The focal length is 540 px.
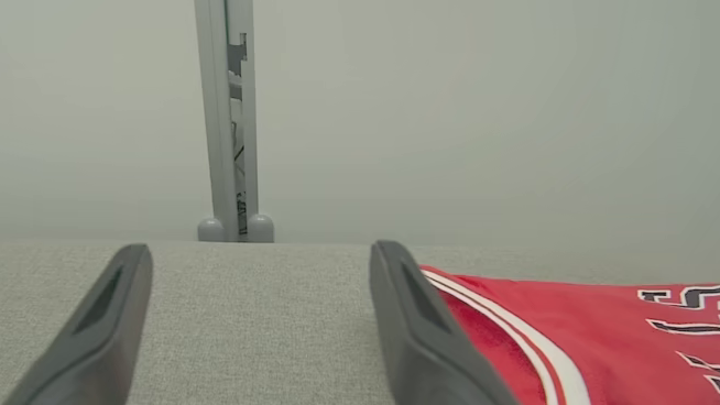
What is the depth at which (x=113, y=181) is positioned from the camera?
2.350ft

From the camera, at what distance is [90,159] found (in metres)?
0.700

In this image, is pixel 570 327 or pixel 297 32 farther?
pixel 297 32

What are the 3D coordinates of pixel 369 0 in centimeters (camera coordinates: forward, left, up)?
(66.4, -0.9, 24.2)

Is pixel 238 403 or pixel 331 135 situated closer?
pixel 238 403

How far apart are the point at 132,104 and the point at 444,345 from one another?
2.244 feet

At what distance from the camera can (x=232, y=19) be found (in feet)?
2.156

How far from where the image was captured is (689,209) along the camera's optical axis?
0.820 meters

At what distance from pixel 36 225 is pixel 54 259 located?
0.361 meters

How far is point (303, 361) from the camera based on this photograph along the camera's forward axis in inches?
13.25

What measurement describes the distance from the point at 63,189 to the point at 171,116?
0.199 metres

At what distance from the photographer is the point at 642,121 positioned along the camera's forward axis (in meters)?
0.758

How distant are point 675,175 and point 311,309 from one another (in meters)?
0.612

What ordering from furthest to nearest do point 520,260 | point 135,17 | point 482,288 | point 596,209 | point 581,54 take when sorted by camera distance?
point 596,209
point 581,54
point 135,17
point 520,260
point 482,288

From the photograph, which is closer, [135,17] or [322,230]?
[135,17]

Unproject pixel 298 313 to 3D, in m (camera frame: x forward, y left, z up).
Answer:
(0.382, 0.044, -0.079)

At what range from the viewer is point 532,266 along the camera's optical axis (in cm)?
47.5

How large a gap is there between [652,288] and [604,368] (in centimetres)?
11.2

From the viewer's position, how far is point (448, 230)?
797 mm

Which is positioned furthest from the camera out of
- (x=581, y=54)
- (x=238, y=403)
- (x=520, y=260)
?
(x=581, y=54)

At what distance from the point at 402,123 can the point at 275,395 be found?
19.10 inches

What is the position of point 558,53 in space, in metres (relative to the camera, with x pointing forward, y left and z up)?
(0.711, -0.234, 0.180)

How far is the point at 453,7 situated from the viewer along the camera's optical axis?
26.60 inches
